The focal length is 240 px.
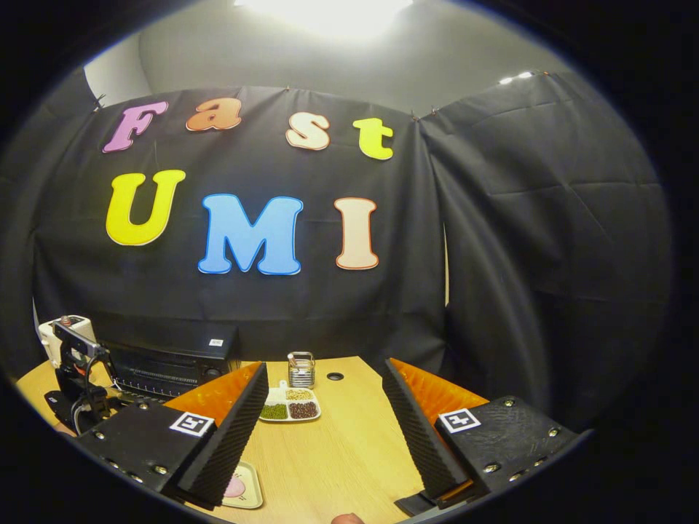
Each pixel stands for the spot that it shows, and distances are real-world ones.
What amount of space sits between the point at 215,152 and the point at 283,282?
1.989ft

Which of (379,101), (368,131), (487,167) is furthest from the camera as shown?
(379,101)

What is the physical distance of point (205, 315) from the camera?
0.638 meters

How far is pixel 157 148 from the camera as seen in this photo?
1.873ft

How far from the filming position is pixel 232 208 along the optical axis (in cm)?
68.5

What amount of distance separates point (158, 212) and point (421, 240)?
0.997 m

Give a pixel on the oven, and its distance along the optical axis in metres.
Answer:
(175, 361), 0.330 metres

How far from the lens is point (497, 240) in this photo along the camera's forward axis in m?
0.748

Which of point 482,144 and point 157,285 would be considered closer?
point 157,285

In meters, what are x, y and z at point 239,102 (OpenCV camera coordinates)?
(-0.456, -0.823, 0.719)

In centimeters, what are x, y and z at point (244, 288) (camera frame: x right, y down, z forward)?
(-33.7, 9.7, 69.3)

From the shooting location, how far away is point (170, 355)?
0.327 meters

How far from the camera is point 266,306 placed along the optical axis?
2.349 ft

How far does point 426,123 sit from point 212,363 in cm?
151.9

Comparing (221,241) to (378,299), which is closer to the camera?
(221,241)

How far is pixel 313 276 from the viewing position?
0.779 m

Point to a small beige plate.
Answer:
(249, 496)

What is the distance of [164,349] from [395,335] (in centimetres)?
79.6

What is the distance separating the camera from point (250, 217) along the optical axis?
707 mm
